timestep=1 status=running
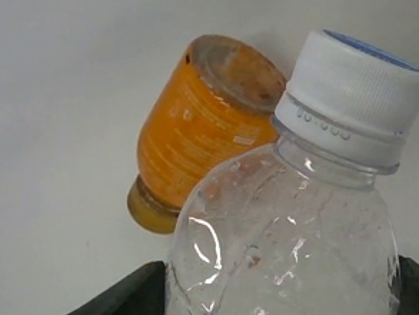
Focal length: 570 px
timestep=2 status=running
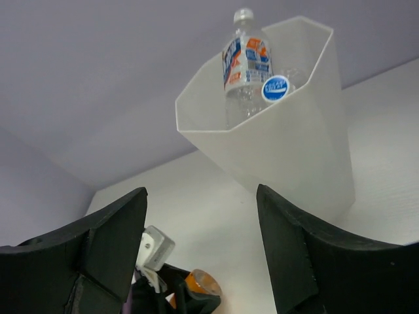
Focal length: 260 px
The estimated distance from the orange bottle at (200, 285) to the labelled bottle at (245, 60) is 33.8 centimeters.
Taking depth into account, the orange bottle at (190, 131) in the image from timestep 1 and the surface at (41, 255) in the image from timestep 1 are 24.7 centimeters apart.
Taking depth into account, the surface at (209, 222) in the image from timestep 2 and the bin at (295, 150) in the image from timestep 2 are 34.9 centimeters apart.
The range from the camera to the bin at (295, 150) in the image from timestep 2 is 29.3 centimeters.
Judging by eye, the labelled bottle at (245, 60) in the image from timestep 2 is 35.1 centimeters from the camera.
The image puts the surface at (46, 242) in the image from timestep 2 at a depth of 7.3 centimeters.
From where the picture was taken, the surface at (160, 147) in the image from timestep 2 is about 81.1 centimeters away.
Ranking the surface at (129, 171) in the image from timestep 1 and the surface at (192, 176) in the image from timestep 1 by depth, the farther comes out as the surface at (129, 171) in the image from timestep 1.
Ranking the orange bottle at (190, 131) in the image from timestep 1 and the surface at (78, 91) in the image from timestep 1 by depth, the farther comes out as the surface at (78, 91) in the image from timestep 1.
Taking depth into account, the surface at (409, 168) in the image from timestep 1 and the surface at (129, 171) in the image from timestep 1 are 21.5 centimeters apart.
